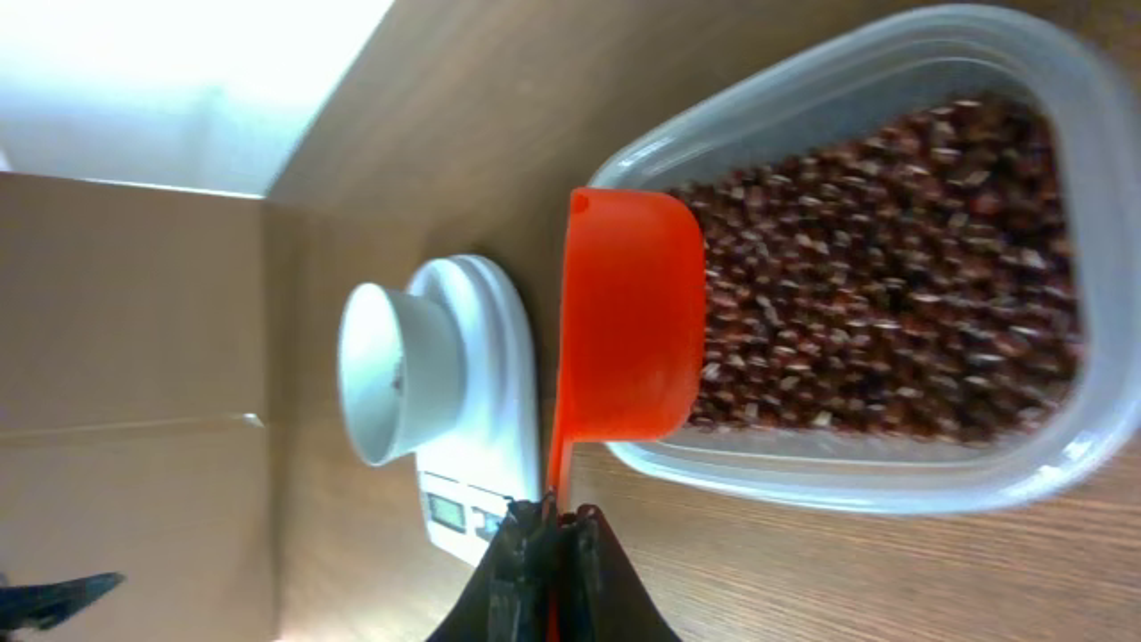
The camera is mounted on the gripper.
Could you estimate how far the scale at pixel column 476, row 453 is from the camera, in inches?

15.3

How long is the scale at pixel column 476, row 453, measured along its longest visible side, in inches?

8.8

